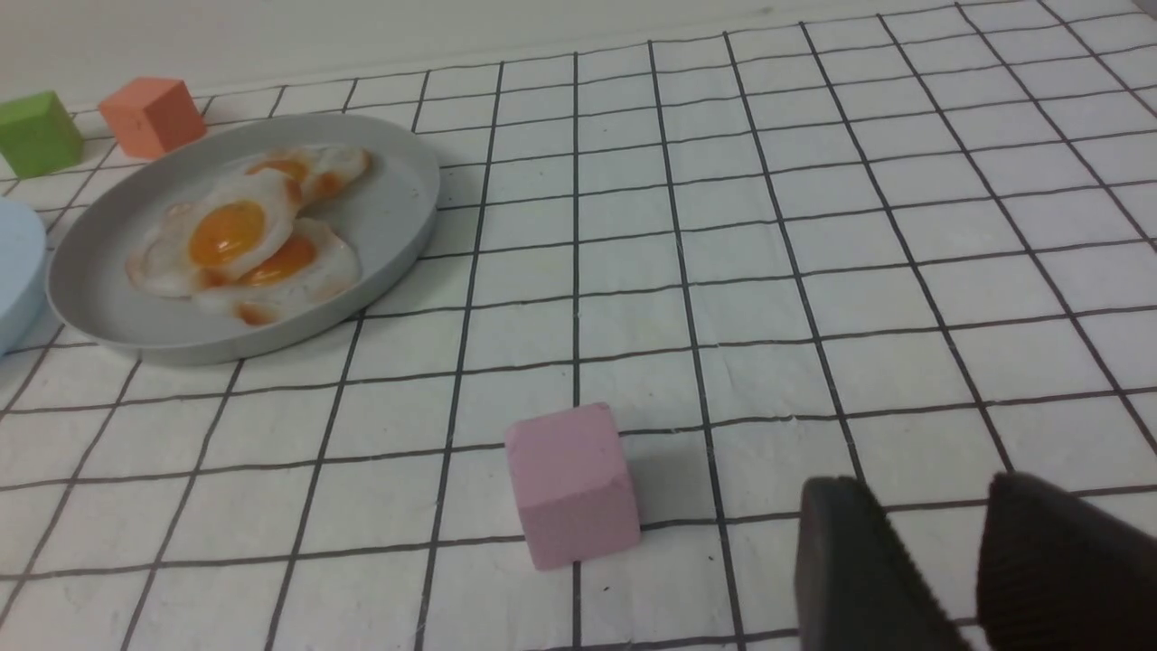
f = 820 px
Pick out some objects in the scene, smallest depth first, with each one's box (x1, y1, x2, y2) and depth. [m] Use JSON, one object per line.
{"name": "pink cube", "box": [505, 403, 641, 570], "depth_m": 0.243}
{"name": "fried egg", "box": [193, 218, 360, 326], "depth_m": 0.385}
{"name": "fried egg", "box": [126, 170, 302, 297], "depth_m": 0.390}
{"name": "gray plate", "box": [46, 115, 440, 364], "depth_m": 0.416}
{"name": "light blue plate", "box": [0, 197, 46, 354], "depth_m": 0.425}
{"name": "fried egg", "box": [246, 145, 372, 205], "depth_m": 0.433}
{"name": "orange cube", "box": [99, 78, 206, 159], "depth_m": 0.472}
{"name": "green cube", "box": [0, 91, 83, 178], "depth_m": 0.483}

